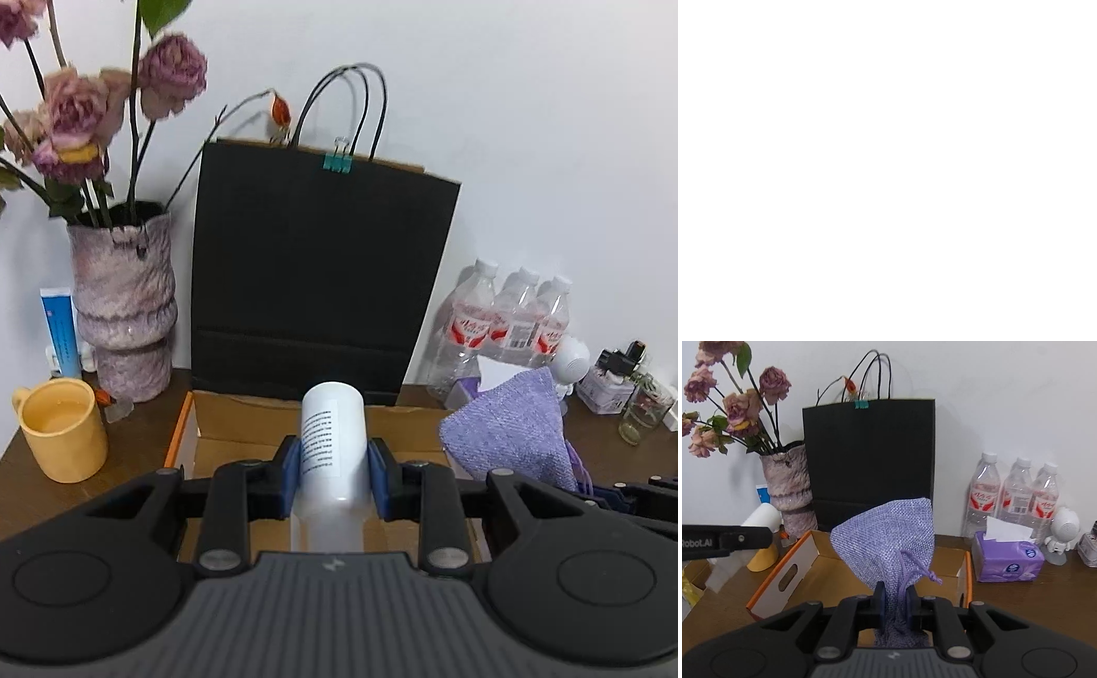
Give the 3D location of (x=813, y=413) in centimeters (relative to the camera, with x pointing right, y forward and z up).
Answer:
(-14.6, 38.6, 18.9)

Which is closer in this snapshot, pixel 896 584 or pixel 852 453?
pixel 896 584

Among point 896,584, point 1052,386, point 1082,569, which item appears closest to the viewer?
point 896,584

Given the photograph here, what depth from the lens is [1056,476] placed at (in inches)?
16.28

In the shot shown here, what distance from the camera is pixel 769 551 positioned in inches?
18.10

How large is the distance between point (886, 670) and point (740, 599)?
0.49 metres

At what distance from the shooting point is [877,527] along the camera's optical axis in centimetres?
16.1

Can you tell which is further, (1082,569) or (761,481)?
(761,481)

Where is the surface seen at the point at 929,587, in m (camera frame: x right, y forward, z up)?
(0.076, 0.401, -0.148)

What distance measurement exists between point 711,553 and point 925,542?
14.1 centimetres

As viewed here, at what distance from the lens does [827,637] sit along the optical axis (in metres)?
0.06

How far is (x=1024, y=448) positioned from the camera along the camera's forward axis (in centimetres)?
41.4

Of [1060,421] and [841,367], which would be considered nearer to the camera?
[1060,421]

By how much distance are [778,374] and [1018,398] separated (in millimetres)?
469

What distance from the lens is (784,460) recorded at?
45.4cm

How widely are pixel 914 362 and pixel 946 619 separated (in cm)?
48.2

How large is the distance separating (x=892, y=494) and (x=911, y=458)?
8.1 centimetres

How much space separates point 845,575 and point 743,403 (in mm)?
401

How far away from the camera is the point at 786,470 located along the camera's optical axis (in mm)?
466

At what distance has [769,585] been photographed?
0.33 meters

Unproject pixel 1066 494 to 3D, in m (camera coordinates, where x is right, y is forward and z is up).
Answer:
(0.434, 0.421, 0.053)

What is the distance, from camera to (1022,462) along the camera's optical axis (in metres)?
0.39

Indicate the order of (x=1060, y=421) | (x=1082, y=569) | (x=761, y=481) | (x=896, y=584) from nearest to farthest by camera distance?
(x=896, y=584) → (x=1060, y=421) → (x=1082, y=569) → (x=761, y=481)
